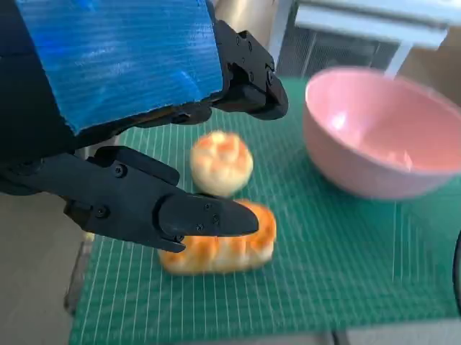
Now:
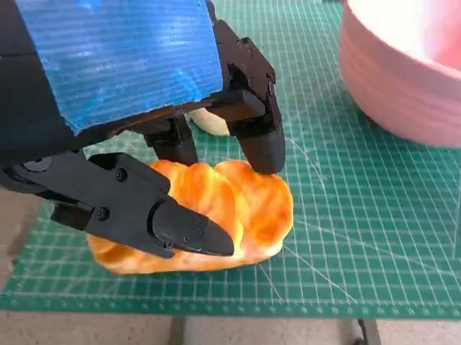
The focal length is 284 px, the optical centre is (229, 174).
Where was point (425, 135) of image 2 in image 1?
[364, 194]
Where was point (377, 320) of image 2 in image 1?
[346, 330]
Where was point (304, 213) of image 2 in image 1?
[288, 255]
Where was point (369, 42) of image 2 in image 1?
[322, 134]
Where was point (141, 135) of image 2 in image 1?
hidden
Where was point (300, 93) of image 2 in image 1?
[274, 159]
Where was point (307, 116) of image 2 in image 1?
[281, 178]
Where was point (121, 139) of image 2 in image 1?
hidden
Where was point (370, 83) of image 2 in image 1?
[325, 159]
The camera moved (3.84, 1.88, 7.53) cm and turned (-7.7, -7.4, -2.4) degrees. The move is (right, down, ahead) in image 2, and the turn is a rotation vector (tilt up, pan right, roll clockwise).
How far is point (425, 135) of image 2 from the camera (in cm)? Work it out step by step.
In image 1: (364, 194)
Lens distortion: small
With the camera's turn undone = (364, 194) rotated by (7.7, 7.4, 2.4) degrees = (412, 163)
Disparity in y = 163 - 135 = 28 px
Pixels from centre = 163 - 174 = -11 px
Depth = (focal length * move down - pixels from centre * move ahead) / disparity = (284 * 1.88 - (-11) * 7.53) / 28 = (533.92 - (-82.83)) / 28 = 616.75 / 28 = 22.0 cm
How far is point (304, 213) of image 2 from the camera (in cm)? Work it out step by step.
In image 1: (288, 255)
Lens distortion: small
With the camera's turn undone = (288, 255) rotated by (7.7, 7.4, 2.4) degrees = (322, 220)
Disparity in x = 322 - 304 = 18 px
Pixels from centre = 322 - 229 = 93 px
Depth = (focal length * move right - pixels from centre * move ahead) / disparity = (284 * 3.84 - 93 * 7.53) / 18 = (1090.56 - 700.29) / 18 = 390.27 / 18 = 21.7 cm
